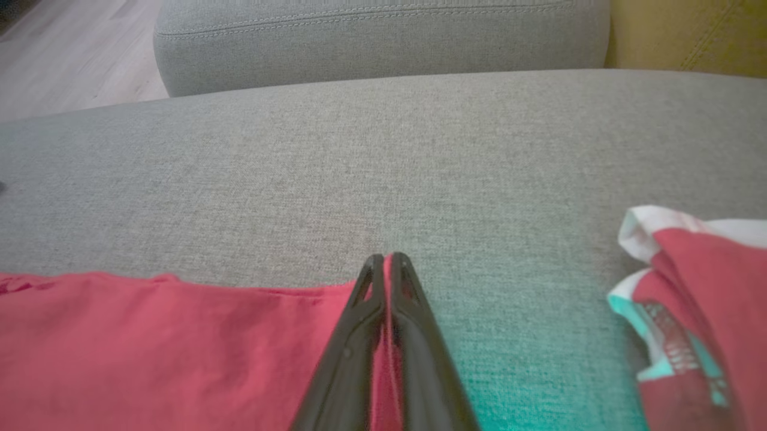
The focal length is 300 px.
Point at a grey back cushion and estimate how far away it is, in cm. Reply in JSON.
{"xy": [384, 42], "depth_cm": 30.1}
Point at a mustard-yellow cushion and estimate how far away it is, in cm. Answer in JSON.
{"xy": [689, 29], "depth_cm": 23.6}
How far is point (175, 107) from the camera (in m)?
0.203
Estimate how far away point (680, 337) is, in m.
0.073
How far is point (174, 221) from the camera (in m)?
0.138
